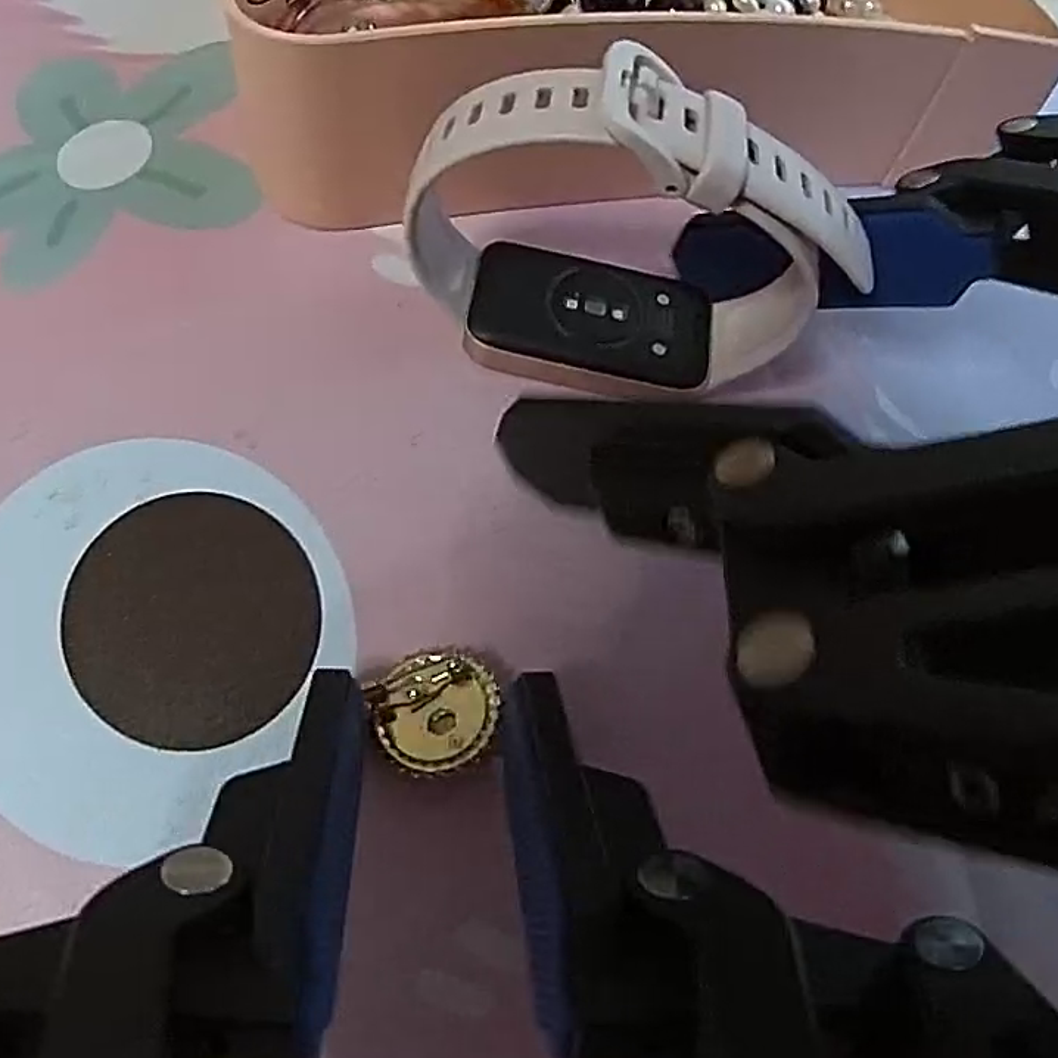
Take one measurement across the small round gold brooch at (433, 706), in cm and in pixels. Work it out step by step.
True span: about 1.8 cm
Opposite edges: (424, 652), (446, 774)
Span in the image = sqrt((446 - 424)^2 + (774 - 652)^2) = 124 px
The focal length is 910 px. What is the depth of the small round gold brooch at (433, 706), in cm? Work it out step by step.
Depth = focal length * true span / span in the image = 910 * 1.8 / 124 = 13.2 cm
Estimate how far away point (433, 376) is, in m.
0.156
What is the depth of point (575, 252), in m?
0.169
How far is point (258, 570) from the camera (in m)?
0.139
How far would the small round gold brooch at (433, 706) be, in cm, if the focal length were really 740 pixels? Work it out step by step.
Depth = focal length * true span / span in the image = 740 * 1.8 / 124 = 10.7 cm
